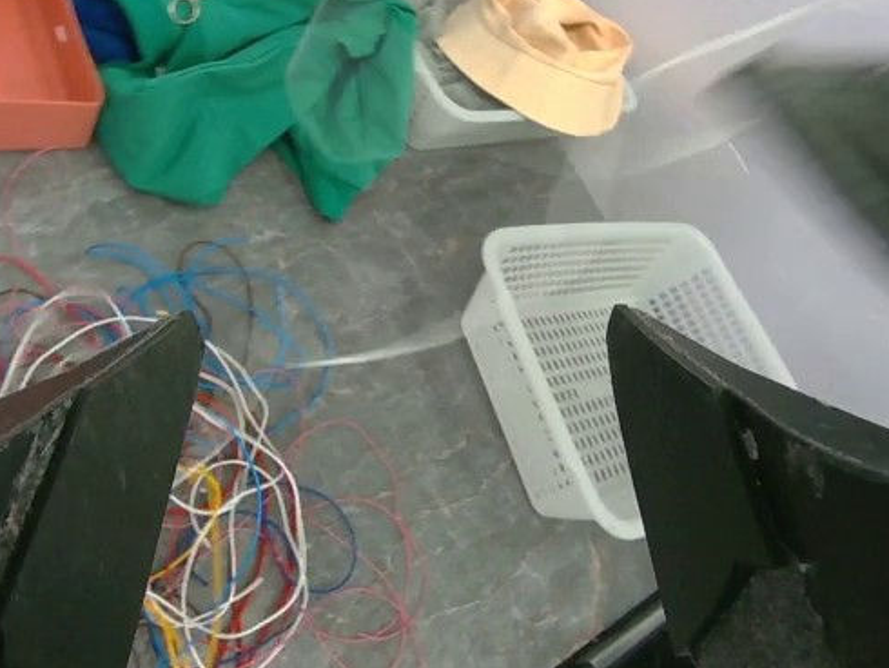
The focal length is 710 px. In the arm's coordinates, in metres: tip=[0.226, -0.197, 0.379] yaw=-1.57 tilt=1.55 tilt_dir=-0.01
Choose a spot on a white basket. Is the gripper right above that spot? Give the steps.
White basket: pixel (543, 391)
Spot straight below the gripper: (84, 624)
Offset right in the image ≈ 0.269 m
Offset up in the image ≈ 0.167 m
Image right, in the arm's axes = (cos(yaw), sin(yaw)) = (cos(-1.57), sin(-1.57)) = (0.001, -1.000)
Image up, in the arm's axes = (-sin(yaw), cos(yaw)) = (1.000, 0.001)
Move = offset right * image right + offset up * image up = 0.269 * (0.001, -1.000) + 0.167 * (1.000, 0.001) = (0.167, -0.269) m
Goal = tip + move = (0.226, -0.197) + (0.167, -0.269) = (0.393, -0.466) m
Length of the move = sqrt(0.167^2 + (-0.269)^2) = 0.317 m
Lined up (within 0.02 m)? 0.317 >= 0.02, so no
